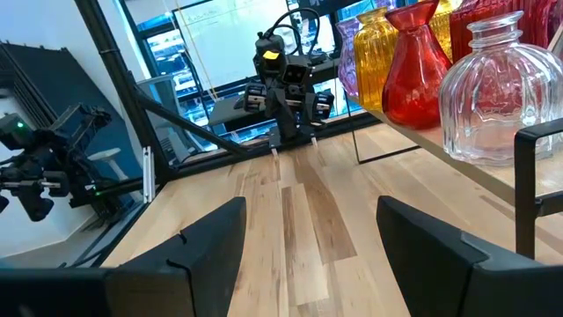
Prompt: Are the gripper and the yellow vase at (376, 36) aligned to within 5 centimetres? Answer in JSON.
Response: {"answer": false}

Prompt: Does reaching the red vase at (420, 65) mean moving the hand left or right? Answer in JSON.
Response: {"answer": "right"}

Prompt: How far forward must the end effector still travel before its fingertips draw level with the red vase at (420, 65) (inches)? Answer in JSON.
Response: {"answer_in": 6.3}

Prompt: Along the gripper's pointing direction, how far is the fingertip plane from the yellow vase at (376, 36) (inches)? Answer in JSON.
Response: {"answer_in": 9.8}

